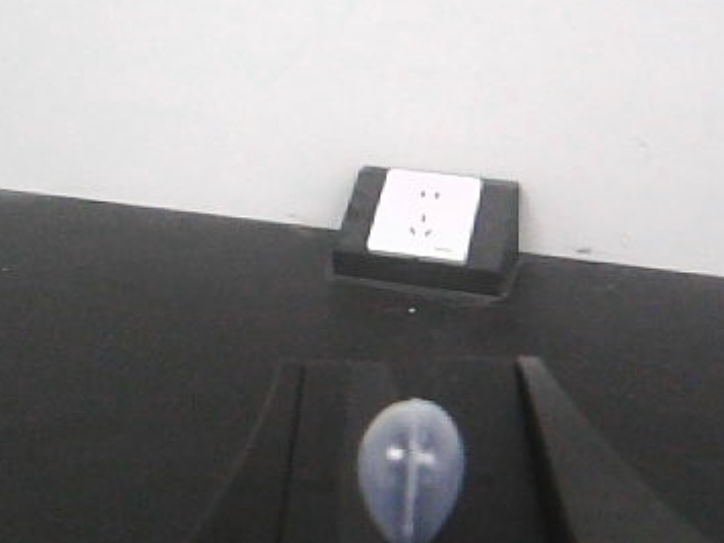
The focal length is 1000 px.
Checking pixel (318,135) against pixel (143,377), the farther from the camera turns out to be pixel (318,135).
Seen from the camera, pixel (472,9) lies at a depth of 81.4 cm.
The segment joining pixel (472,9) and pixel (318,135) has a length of 18.9 cm.
